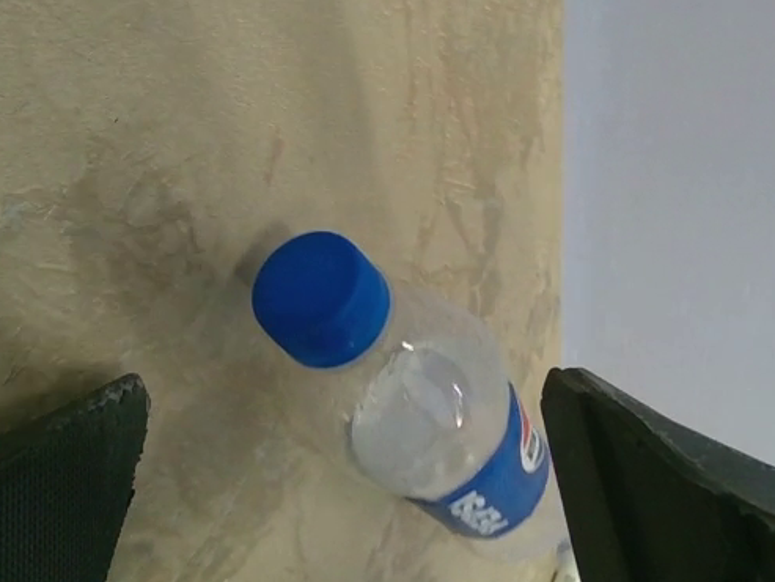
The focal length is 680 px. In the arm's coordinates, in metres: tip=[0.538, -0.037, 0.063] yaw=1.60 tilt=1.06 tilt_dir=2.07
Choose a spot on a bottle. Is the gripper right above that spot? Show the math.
Bottle: at (439, 436)
Spot straight below the gripper: (271, 346)
Gap right in the picture ~ 0.048 m
Gap up in the picture ~ -0.049 m
Picture right, in the arm's axes = (cos(yaw), sin(yaw)) = (cos(1.60), sin(1.60)) = (-0.029, 1.000)
Picture up, in the arm's axes = (-sin(yaw), cos(yaw)) = (-1.000, -0.029)
Move = gap right * picture right + gap up * picture up = 0.048 * (-0.029, 1.000) + (-0.049) * (-1.000, -0.029) = (0.048, 0.049) m
Goal = tip + move = (0.538, -0.037) + (0.048, 0.049) = (0.586, 0.012) m
Distance to move = sqrt(0.048**2 + 0.049**2) = 0.069 m
Lined up (within 0.02 m)? 0.069 >= 0.02, so no
